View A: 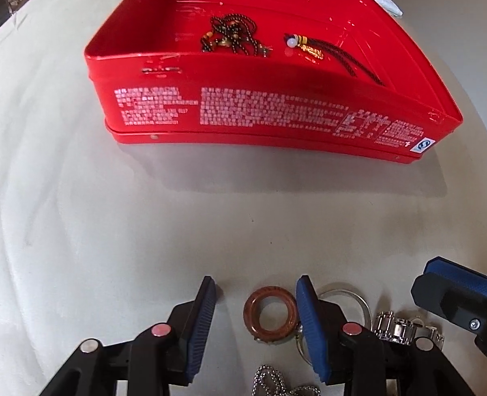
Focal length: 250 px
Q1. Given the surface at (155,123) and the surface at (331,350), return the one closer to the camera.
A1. The surface at (331,350)

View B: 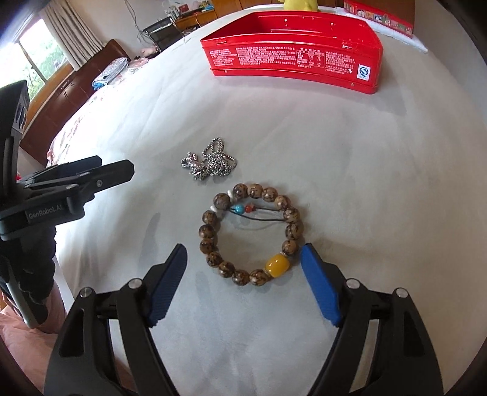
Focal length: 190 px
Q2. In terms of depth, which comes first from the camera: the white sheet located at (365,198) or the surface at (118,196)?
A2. The white sheet located at (365,198)

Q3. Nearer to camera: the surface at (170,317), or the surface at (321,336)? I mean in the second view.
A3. The surface at (321,336)

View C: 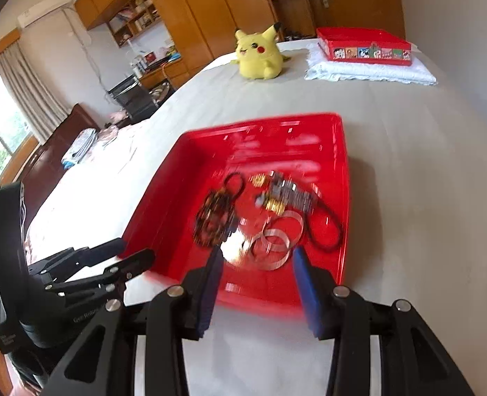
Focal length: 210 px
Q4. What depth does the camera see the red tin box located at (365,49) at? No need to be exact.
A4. 38 cm

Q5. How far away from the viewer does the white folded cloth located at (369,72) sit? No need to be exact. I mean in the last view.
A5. 38 cm

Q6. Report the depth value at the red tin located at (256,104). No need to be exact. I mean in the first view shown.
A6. 12 cm

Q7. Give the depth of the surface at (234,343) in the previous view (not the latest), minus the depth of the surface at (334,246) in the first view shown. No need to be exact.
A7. -4 cm

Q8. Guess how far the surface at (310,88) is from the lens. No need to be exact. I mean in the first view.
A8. 11 cm

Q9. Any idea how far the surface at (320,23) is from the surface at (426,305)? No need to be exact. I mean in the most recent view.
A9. 245 cm

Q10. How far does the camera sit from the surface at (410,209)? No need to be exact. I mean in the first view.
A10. 16 cm

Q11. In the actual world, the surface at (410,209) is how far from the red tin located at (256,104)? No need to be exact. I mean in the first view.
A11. 14 cm

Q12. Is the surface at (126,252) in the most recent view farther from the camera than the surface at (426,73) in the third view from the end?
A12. Yep

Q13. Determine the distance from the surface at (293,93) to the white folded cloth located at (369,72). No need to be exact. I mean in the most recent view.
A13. 20 cm

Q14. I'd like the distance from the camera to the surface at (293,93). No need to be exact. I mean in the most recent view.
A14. 43 cm

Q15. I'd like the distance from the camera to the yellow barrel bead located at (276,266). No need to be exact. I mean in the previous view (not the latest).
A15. 11 cm

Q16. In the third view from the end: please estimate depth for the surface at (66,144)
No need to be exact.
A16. 14 cm

